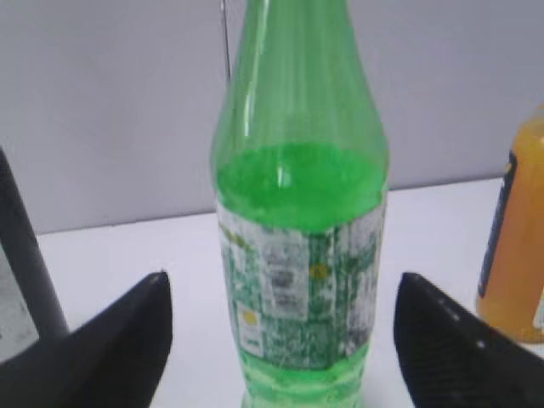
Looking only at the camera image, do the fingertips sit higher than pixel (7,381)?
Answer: Yes
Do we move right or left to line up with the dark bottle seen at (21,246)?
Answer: Left
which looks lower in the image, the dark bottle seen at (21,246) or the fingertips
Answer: The fingertips
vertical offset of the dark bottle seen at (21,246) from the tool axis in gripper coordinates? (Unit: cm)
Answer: Down by 2.9 centimeters
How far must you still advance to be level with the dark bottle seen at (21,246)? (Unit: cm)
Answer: 9.0 centimeters
